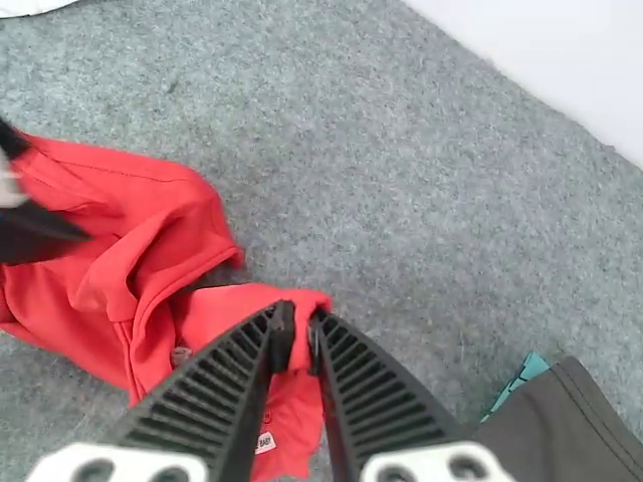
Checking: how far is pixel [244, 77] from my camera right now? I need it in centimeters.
Its depth is about 37 cm.
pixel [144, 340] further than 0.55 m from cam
No
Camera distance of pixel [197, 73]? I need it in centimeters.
It's roughly 36 cm from the lens.
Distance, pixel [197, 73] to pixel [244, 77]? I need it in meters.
Around 0.04 m.
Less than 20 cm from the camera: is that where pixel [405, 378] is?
Yes
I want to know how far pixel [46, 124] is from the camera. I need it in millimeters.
Pixel [46, 124] sits about 329 mm away.
